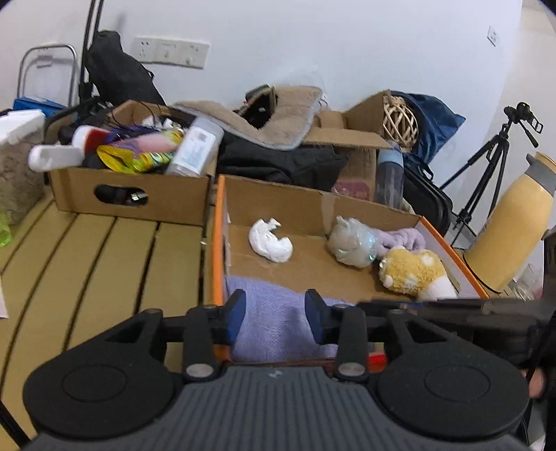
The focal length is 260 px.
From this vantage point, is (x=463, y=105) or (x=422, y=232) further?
(x=463, y=105)

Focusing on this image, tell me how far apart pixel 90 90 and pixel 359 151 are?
67.6cm

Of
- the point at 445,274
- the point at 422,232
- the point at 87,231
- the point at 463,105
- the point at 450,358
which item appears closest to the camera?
the point at 450,358

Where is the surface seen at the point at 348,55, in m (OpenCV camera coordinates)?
(0.246, -0.603, 0.714)

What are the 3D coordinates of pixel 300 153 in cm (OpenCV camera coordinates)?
(3.7, -12.4, 40.0)

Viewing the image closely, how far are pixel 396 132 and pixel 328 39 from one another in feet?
1.281

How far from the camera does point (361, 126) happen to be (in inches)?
25.12

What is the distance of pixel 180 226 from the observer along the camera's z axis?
30.7cm

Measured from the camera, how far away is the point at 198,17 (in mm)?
567

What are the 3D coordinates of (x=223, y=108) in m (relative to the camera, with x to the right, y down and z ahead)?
(-0.104, -0.240, 0.459)

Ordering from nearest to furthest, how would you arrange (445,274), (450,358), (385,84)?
(450,358)
(445,274)
(385,84)

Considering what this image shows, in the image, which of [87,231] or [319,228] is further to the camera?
[319,228]

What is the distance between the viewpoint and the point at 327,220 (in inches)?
14.04

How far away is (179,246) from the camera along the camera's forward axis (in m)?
0.279

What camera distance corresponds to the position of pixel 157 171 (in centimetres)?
28.5

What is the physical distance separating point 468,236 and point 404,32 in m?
1.007

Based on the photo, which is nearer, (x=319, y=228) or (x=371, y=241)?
(x=371, y=241)

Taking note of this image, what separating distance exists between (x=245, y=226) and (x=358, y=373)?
11.43 inches

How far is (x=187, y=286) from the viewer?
240 millimetres

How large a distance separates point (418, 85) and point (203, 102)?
855 mm

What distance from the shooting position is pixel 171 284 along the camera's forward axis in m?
0.235

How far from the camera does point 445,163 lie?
3.414ft

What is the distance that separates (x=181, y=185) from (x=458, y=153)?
4.272 feet
